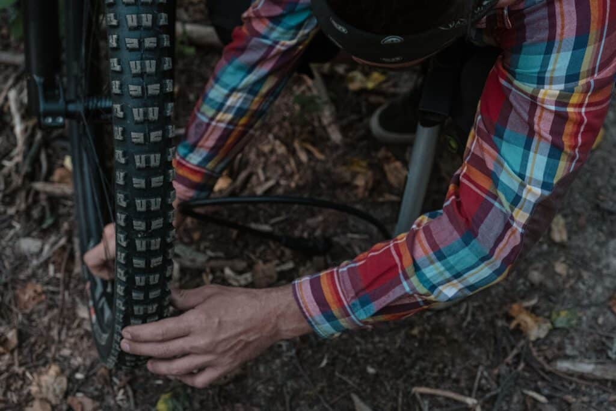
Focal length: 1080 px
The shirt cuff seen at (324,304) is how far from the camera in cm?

around 116 centimeters

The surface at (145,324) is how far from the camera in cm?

around 117 centimeters

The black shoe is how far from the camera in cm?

around 163 centimeters

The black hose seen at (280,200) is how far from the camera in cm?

around 144 centimeters

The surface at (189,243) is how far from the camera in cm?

around 152 centimeters

